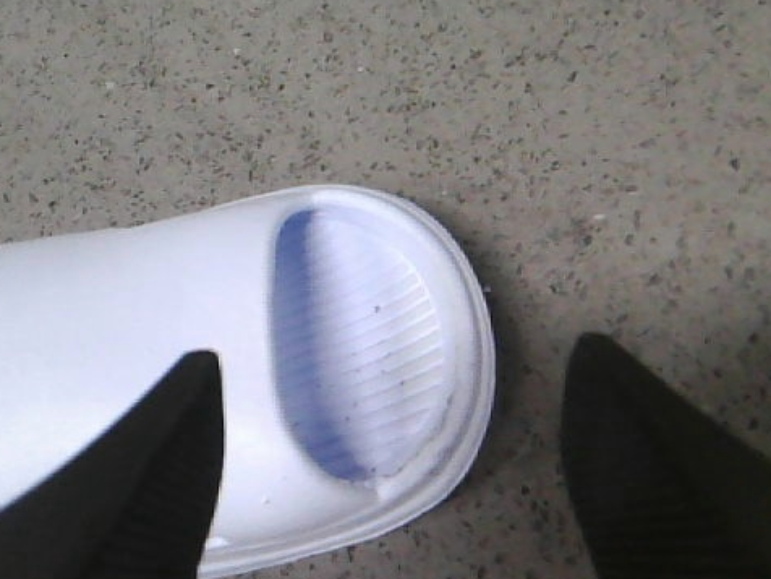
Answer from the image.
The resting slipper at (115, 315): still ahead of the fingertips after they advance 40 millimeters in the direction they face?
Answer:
Yes
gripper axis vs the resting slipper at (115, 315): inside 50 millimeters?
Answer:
No
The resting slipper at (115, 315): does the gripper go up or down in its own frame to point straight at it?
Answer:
Down
